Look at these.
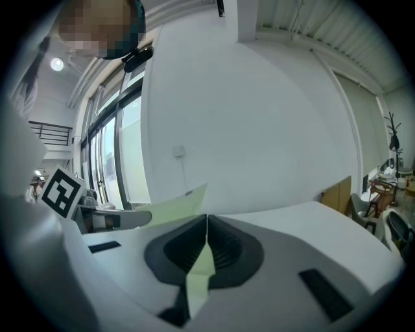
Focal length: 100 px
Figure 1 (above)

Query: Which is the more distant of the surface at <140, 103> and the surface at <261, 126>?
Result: the surface at <140, 103>
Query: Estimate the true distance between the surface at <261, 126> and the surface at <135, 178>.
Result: approx. 165.4 centimetres
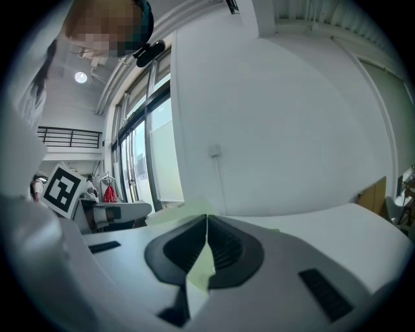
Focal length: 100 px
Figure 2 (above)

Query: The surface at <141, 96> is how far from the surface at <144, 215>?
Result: approx. 325.1 centimetres
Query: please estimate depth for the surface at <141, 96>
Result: approx. 200.9 centimetres
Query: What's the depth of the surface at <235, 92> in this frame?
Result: approx. 65.5 centimetres
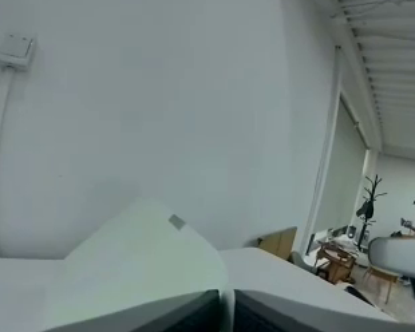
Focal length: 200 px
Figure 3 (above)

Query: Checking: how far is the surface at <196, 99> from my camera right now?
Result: approx. 70.4 centimetres
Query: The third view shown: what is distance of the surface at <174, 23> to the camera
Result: approx. 61.2 centimetres
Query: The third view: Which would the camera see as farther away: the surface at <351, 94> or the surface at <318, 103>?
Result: the surface at <351, 94>
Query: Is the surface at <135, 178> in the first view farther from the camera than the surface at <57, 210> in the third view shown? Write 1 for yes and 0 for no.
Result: 1
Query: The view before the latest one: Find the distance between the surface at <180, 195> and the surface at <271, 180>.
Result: approx. 115.3 centimetres
